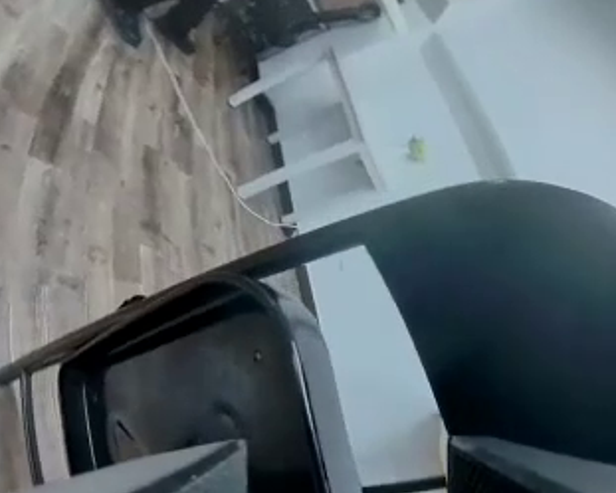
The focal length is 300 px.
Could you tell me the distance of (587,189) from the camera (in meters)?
1.326

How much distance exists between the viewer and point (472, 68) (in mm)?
1818

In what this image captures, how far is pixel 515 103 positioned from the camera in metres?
1.629

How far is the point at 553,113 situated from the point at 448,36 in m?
1.005

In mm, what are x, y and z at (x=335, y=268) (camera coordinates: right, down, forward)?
(182, 143, 1976)

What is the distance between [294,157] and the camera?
7.763 feet

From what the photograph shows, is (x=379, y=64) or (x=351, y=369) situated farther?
(x=379, y=64)

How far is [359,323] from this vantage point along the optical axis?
181.3cm

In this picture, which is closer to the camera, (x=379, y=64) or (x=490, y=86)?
(x=490, y=86)

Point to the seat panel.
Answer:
(210,430)

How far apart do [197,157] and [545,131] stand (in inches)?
79.44

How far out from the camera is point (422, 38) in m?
2.092

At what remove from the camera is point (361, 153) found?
5.027 feet

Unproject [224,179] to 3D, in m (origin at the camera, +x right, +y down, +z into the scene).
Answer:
(-0.455, -0.373, 1.647)

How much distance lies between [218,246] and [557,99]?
7.378 ft

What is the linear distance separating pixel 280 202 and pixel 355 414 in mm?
1576

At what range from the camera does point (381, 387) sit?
65.08 inches

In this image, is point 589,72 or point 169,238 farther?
point 589,72
